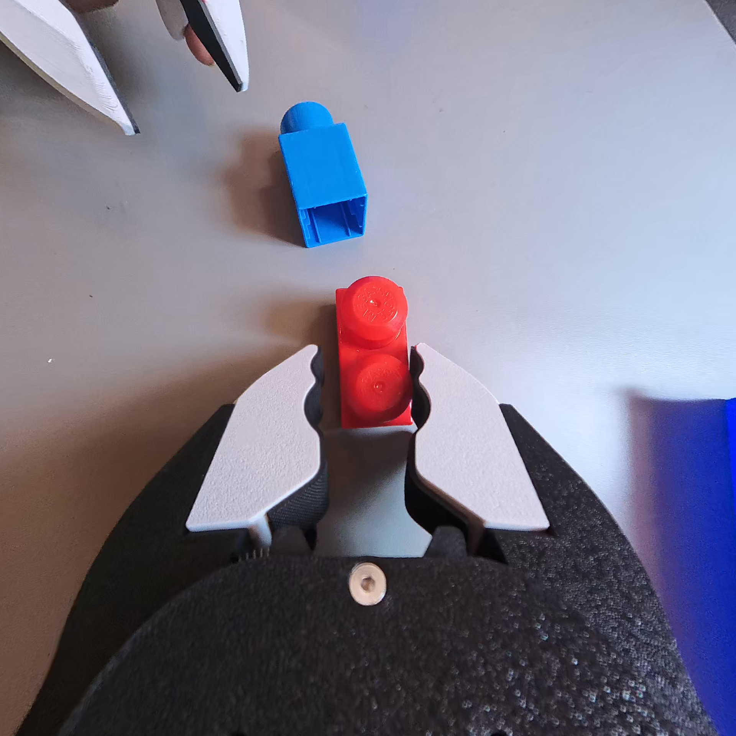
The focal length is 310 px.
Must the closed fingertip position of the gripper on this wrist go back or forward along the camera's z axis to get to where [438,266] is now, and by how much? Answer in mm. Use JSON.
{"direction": "forward", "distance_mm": 22}

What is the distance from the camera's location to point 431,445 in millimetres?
79

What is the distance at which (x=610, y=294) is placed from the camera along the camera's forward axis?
0.170 meters

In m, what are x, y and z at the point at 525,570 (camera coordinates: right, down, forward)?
(0.028, 0.036, 0.055)

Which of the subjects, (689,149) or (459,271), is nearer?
(459,271)

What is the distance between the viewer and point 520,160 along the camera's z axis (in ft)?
0.586

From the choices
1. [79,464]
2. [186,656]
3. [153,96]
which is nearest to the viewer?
[186,656]

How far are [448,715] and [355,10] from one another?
0.299 m

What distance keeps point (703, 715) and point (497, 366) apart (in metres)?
0.130

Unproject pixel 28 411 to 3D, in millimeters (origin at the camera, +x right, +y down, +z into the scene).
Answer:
(-157, 20, 142)

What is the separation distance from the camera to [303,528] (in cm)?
7.4

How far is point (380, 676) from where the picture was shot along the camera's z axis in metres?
0.041

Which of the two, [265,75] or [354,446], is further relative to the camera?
[265,75]

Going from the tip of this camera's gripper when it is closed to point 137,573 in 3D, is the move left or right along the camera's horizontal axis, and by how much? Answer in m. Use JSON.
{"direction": "left", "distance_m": 0.040}

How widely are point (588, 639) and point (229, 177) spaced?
0.704 ft

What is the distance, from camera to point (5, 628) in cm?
12.9

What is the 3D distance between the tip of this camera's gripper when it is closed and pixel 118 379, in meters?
0.119

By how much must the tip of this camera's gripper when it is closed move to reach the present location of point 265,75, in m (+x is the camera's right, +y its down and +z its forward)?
(-0.058, -0.159, 0.032)

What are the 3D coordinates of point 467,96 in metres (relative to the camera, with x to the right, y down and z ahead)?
(0.059, -0.161, 0.183)

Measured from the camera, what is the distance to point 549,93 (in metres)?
0.186

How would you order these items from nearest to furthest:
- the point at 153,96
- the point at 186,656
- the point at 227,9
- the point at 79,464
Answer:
1. the point at 186,656
2. the point at 227,9
3. the point at 79,464
4. the point at 153,96

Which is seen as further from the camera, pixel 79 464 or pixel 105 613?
pixel 79 464

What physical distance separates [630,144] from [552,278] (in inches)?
4.02

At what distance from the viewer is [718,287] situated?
0.174 metres

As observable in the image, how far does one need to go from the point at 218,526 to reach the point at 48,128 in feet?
0.769

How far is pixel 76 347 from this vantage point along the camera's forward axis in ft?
0.485

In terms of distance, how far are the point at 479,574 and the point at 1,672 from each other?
0.676 ft
